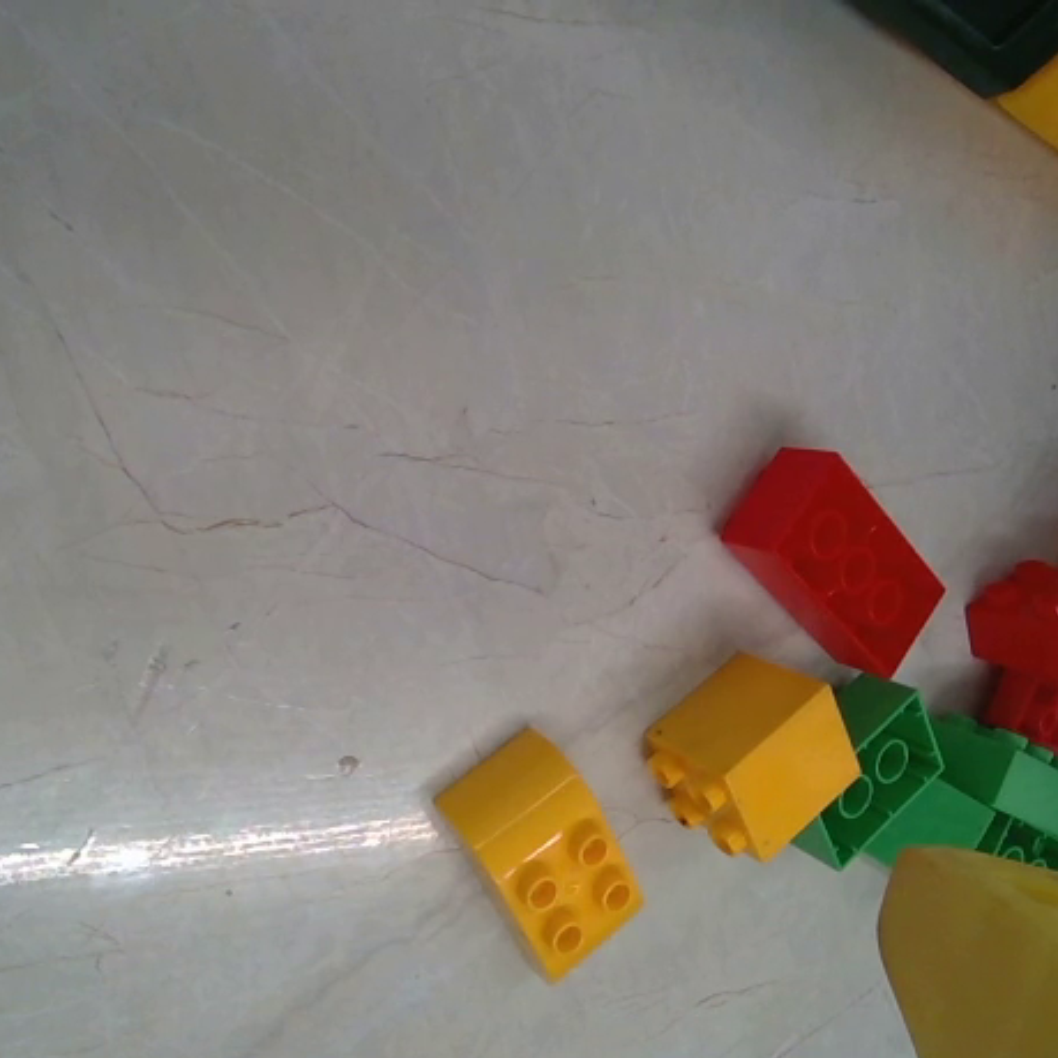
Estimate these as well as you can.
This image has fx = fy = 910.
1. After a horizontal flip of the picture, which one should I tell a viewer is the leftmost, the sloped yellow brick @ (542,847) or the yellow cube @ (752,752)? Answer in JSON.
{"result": "the yellow cube"}
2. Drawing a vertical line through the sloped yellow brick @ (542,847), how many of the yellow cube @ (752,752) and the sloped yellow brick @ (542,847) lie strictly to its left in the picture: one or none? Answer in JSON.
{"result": "none"}
